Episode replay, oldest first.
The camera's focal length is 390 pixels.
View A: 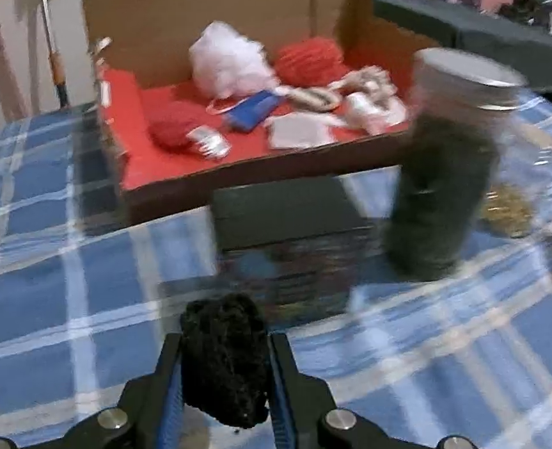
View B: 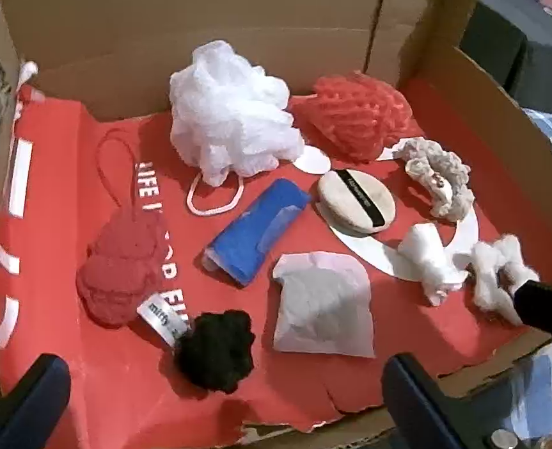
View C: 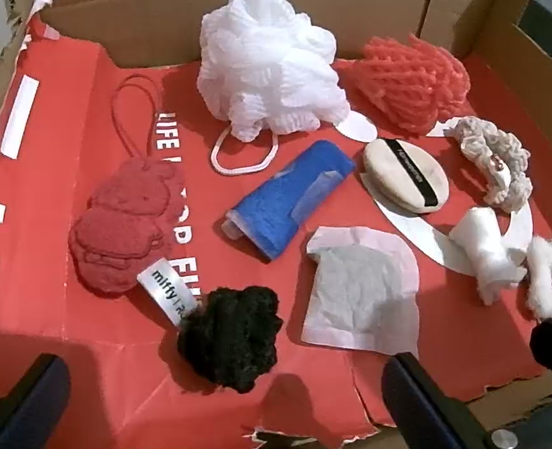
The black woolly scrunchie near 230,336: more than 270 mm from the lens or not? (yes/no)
No.
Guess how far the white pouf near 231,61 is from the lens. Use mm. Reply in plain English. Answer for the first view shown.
The picture puts the white pouf near 231,61 at a depth of 369 mm.
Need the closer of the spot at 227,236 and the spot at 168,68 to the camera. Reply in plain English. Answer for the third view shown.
Of the spot at 227,236 and the spot at 168,68, the shallower in depth is the spot at 227,236.
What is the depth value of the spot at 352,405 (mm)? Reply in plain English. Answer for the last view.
From the lens, the spot at 352,405 is about 142 mm away.
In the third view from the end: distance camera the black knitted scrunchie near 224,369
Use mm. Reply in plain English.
The range from the camera to the black knitted scrunchie near 224,369 is 99 mm.
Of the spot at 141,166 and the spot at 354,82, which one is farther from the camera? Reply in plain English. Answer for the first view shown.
Looking at the spot at 354,82 and the spot at 141,166, the one further back is the spot at 354,82.
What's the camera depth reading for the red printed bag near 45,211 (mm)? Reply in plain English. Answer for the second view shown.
The distance from the camera to the red printed bag near 45,211 comes out to 195 mm.
